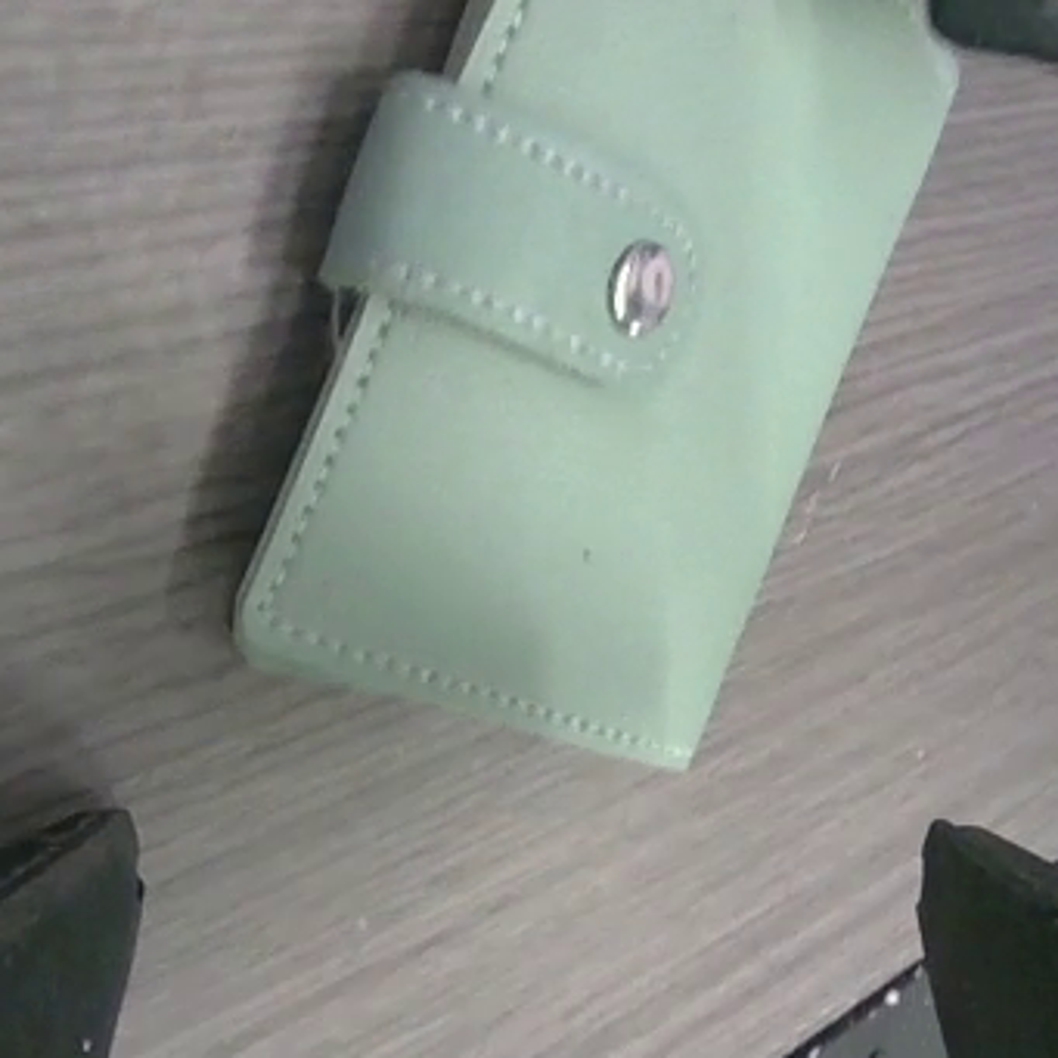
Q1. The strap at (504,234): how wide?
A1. 0.021 m

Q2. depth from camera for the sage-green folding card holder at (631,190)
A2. 0.144 m

